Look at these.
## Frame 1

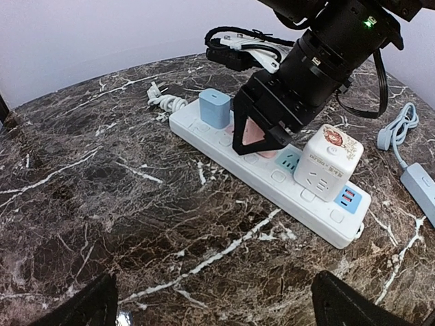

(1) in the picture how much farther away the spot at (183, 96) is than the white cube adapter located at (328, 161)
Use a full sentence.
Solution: Seen from the camera, the spot at (183, 96) lies further off than the white cube adapter located at (328, 161) by about 22.3 cm.
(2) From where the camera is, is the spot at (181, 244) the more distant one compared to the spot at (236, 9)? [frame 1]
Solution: no
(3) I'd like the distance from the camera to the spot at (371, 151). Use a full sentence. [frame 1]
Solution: The spot at (371, 151) sits 34.6 cm from the camera.
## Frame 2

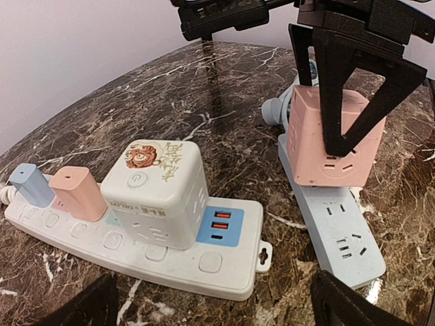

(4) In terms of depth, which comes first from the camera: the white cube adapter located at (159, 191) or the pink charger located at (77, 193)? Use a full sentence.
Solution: In the comparison between the white cube adapter located at (159, 191) and the pink charger located at (77, 193), the closer to the camera is the white cube adapter.
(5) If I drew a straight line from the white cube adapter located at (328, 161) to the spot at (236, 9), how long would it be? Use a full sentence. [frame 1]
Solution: The 3D distance between the white cube adapter located at (328, 161) and the spot at (236, 9) comes to 53.7 cm.
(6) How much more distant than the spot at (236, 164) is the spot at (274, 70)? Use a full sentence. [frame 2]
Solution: The range offset of the spot at (274, 70) beyond the spot at (236, 164) is 19.7 cm.
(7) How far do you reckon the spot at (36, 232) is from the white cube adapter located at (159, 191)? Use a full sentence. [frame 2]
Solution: Going straight from the spot at (36, 232) to the white cube adapter located at (159, 191) covers 17.7 cm.
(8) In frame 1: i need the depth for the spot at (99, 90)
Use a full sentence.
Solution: The camera's distance to the spot at (99, 90) comes out to 46.8 cm.
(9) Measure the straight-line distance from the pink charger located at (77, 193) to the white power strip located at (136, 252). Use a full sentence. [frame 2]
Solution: The 3D distance between the pink charger located at (77, 193) and the white power strip located at (136, 252) comes to 6.7 cm.
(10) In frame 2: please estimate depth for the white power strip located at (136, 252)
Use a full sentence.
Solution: From the lens, the white power strip located at (136, 252) is about 16.4 cm away.
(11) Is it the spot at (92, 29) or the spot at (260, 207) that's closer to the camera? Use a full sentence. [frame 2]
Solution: Checking the spot at (92, 29) against the spot at (260, 207), the one with less depth is the spot at (260, 207).
